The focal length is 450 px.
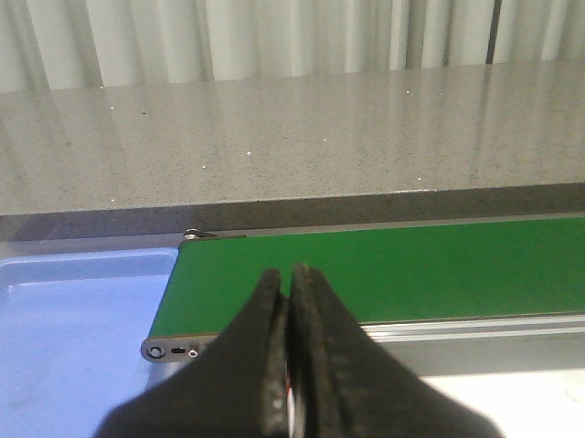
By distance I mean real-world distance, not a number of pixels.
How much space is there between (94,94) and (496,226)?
0.94 metres

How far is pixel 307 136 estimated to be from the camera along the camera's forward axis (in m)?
0.74

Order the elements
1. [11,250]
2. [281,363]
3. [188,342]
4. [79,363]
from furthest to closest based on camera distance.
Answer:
[11,250] → [79,363] → [188,342] → [281,363]

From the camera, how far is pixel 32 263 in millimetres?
574

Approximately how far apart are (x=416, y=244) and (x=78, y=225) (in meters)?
0.41

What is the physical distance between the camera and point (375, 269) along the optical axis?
45.6cm

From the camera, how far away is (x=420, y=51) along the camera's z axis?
111.2cm

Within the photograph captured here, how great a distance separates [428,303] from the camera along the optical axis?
1.346 ft

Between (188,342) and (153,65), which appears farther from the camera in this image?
(153,65)

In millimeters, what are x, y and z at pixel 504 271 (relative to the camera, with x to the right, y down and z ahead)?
(206, 71, 441)

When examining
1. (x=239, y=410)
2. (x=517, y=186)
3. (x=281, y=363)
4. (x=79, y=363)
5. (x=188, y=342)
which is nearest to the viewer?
(x=239, y=410)

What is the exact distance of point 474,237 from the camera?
1.614ft

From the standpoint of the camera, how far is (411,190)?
550 millimetres

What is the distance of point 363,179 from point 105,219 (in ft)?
1.08

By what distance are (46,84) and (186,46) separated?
37.7 cm

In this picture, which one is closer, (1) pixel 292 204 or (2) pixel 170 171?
(1) pixel 292 204

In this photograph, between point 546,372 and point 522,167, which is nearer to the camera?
point 546,372

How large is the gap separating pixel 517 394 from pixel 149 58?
1.03 meters

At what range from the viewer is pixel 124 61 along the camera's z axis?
109.1 centimetres

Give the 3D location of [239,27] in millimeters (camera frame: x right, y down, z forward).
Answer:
(-125, -402, 1058)

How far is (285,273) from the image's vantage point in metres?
0.46

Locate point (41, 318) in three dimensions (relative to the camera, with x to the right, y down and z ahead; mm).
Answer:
(-292, 139, 524)

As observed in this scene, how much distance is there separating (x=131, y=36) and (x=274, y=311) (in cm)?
112.8
